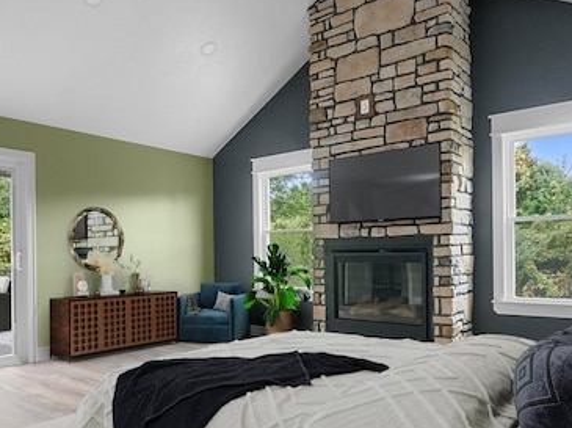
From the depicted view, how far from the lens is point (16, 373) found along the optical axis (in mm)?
4765

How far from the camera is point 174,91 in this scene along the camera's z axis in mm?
6088

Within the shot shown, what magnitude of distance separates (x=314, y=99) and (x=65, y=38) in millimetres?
2501

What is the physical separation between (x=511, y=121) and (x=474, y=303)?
5.43 ft

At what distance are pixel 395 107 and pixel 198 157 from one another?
10.1 ft

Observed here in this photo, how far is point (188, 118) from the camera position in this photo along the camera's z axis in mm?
6636

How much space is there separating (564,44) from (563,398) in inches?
169

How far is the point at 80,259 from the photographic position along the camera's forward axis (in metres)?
5.90

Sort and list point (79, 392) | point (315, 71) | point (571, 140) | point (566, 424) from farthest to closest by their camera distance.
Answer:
1. point (315, 71)
2. point (571, 140)
3. point (79, 392)
4. point (566, 424)

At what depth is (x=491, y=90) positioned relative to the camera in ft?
17.5

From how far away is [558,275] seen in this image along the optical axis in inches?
196

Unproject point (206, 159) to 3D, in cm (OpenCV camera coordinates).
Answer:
(-112, -74, 760)

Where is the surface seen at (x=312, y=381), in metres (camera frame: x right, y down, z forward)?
(0.10, 0.63, 2.03)

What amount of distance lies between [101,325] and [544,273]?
4.33 m

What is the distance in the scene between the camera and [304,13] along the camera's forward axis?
240 inches

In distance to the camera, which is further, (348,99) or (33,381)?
(348,99)

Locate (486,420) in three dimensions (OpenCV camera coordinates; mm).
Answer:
(587, 614, 1644)

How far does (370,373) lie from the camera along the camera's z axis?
2.19m

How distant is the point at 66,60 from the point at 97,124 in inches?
43.6

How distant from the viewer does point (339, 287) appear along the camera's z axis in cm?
561

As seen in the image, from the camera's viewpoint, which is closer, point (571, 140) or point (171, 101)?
point (571, 140)

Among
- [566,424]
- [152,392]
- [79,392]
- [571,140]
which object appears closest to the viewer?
[566,424]
